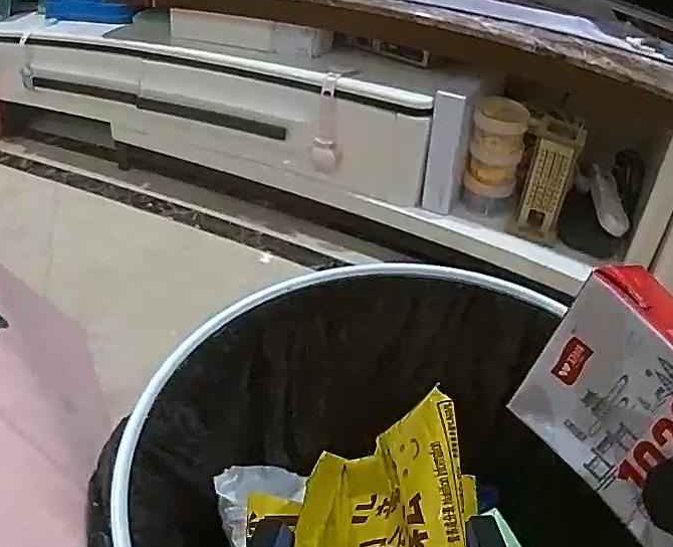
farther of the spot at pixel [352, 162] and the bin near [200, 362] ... the spot at pixel [352, 162]
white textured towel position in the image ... white textured towel not found
